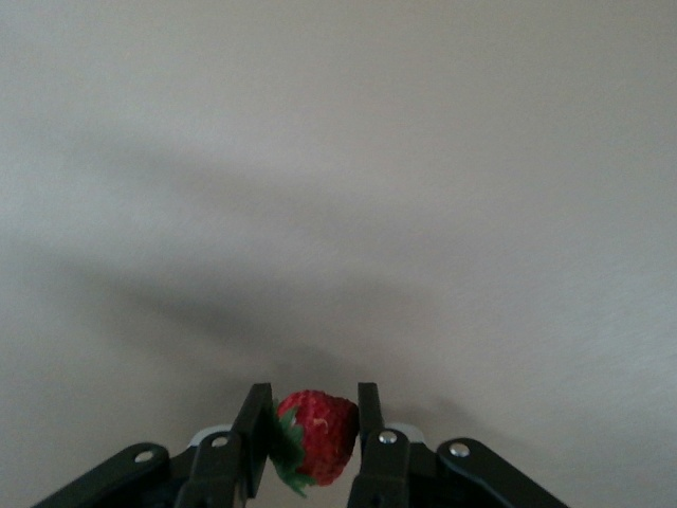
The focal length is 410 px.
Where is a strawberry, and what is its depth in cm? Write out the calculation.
Position in the image: (315, 428)
Edges: (273, 432), (350, 454)
Apparent size = sqrt((350 - 273)**2 + (454 - 432)**2) = 80 px
Physical size ~ 2.6 cm
Distance = focal length * physical size / apparent size = 410 * 2.6 / 80 = 13.3 cm
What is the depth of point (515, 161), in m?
0.211
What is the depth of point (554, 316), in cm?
19.6
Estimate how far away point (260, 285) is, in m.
0.239
